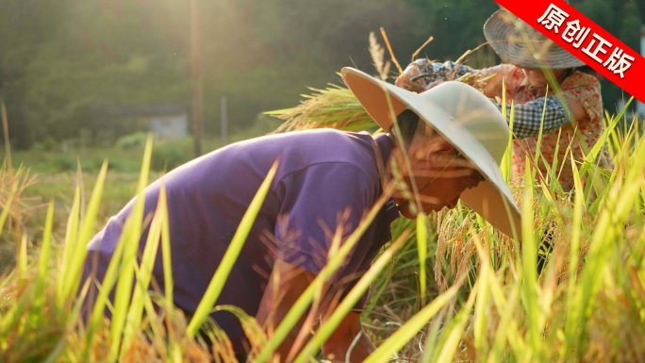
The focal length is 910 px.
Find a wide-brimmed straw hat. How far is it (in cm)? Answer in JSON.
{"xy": [458, 130], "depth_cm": 174.0}
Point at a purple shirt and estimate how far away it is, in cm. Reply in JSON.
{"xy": [277, 222], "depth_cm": 167.2}
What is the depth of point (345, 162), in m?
1.653
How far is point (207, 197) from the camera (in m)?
1.775
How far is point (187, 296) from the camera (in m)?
1.788
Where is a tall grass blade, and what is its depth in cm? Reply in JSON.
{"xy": [130, 255], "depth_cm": 127.1}
